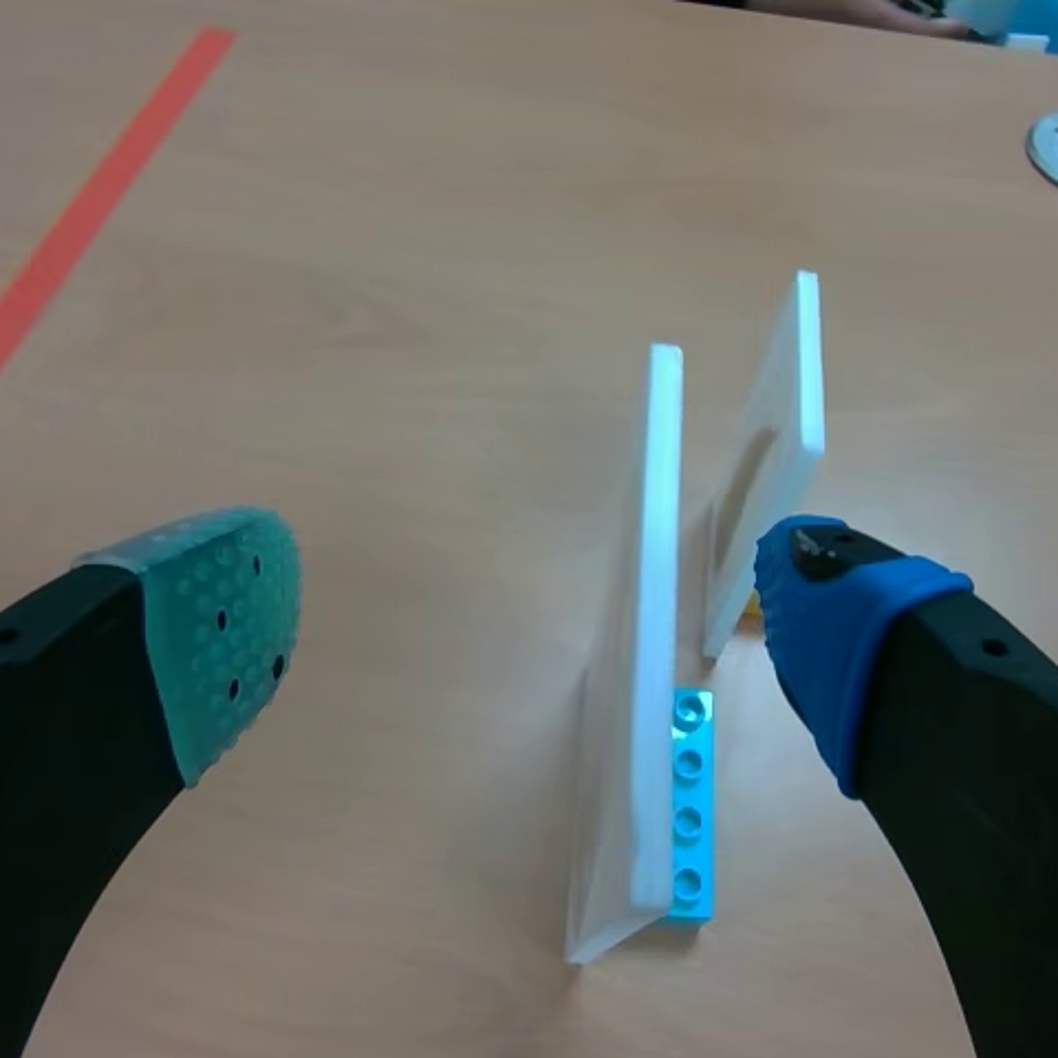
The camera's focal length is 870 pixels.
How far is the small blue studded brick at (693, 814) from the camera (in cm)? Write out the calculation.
True size ~ 6.7 cm
Endpoints: (690, 920), (697, 691)
Apparent size = sqrt((697 - 690)**2 + (920 - 691)**2) = 229 px
Depth = focal length * true size / apparent size = 870 * 6.7 / 229 = 25.5 cm
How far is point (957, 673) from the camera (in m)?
0.09
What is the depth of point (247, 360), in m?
0.35
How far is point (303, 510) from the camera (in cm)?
31.9
